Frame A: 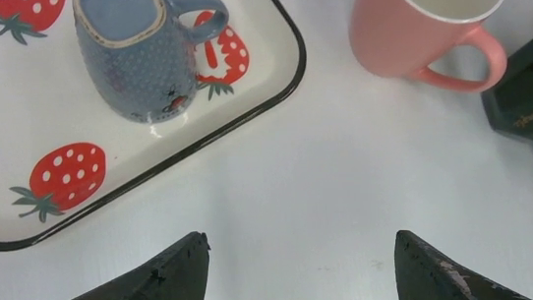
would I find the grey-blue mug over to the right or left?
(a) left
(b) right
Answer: a
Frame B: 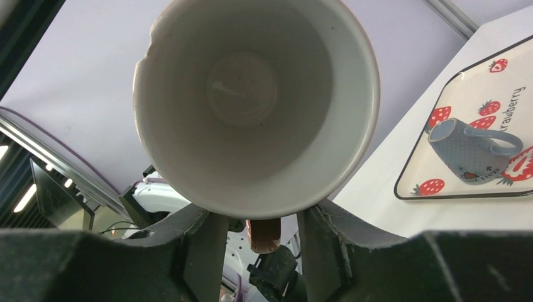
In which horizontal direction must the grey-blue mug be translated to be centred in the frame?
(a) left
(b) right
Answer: a
